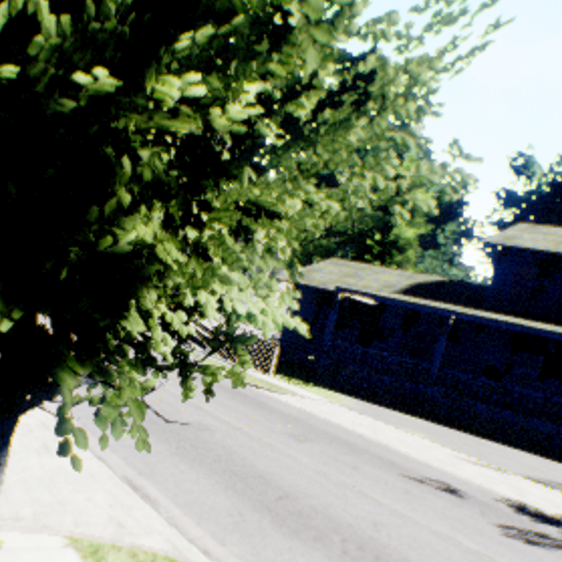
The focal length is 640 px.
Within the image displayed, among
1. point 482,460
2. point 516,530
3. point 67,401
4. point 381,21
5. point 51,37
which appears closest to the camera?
point 51,37

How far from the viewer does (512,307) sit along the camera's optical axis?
32085 mm

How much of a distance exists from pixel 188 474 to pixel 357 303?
26.5 meters

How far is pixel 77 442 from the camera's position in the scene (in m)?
2.19

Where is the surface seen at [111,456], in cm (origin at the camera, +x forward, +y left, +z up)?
(909, 252, -262)

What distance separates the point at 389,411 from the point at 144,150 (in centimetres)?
2390

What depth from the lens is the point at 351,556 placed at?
7.76 m

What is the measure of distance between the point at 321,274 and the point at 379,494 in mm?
26476

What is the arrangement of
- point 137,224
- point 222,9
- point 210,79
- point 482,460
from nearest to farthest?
point 222,9 → point 137,224 → point 210,79 → point 482,460

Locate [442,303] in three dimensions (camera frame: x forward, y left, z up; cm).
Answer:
(3031, -694, -118)

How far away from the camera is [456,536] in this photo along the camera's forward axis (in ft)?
32.9

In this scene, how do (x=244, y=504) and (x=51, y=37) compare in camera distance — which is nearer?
(x=51, y=37)

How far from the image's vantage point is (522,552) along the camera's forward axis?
10.2 meters

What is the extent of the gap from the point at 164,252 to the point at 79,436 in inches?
28.6

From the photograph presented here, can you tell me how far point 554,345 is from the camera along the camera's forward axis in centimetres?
3056

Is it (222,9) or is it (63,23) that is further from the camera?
(222,9)

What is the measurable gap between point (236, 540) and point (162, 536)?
0.97m

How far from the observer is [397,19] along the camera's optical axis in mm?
2803

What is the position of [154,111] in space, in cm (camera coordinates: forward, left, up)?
(182, 36, 46)

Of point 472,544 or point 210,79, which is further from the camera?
point 472,544

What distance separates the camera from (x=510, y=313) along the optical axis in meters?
30.8

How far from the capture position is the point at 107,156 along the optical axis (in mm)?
2153

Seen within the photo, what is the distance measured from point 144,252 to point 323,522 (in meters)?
7.28
